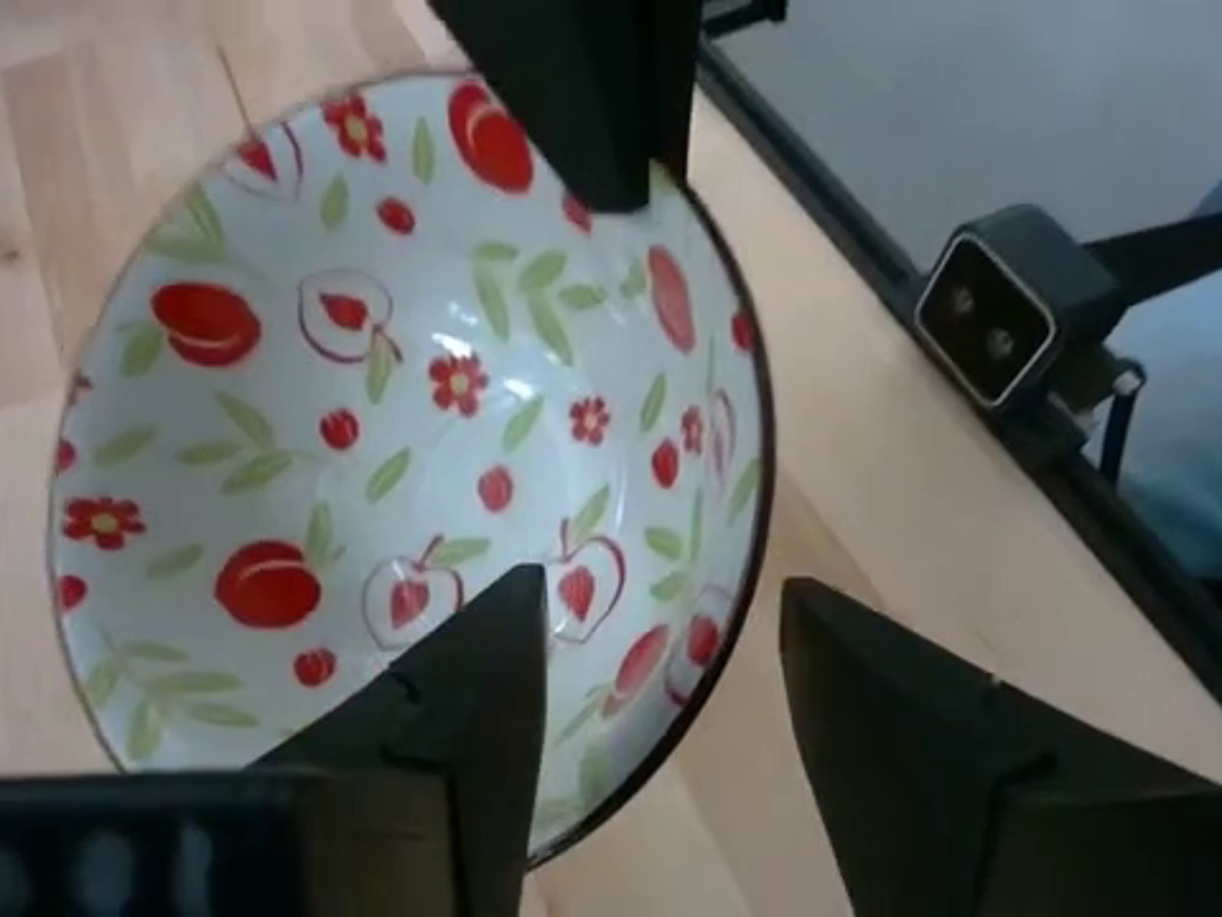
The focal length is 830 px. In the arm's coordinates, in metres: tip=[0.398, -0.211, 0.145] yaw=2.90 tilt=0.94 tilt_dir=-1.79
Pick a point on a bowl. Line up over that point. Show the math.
Bowl: pixel (411, 436)
Going straight down, the gripper lands at: (671, 611)
Error right in the image ≈ -0.045 m
Error up in the image ≈ 0.045 m
Image right, in the arm's axes = (cos(yaw), sin(yaw)) = (cos(2.90), sin(2.90)) = (-0.971, 0.239)
Image up, in the arm's axes = (-sin(yaw), cos(yaw)) = (-0.239, -0.971)
Move = error right × image right + error up × image up = -0.045 × (-0.971, 0.239) + 0.045 × (-0.239, -0.971) = (0.033, -0.054) m
Target = tip + move = (0.398, -0.211) + (0.033, -0.054) = (0.431, -0.265) m
Distance to move = √(0.033² + (-0.054)²) = 0.063 m
Already lined up (within 0.02 m)? 0.063 ≥ 0.02, so no
